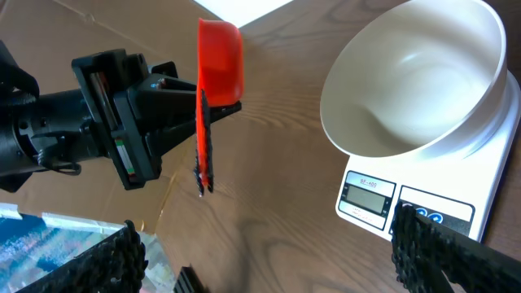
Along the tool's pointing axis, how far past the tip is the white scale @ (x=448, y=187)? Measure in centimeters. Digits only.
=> 14.0
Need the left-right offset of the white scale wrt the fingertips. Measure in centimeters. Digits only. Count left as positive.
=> -18.1
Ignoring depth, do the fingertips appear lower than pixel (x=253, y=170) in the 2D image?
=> yes
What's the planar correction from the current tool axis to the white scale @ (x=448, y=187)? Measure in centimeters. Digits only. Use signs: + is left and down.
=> -18.1, 6.9
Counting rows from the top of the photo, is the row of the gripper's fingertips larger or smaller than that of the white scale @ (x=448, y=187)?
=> larger
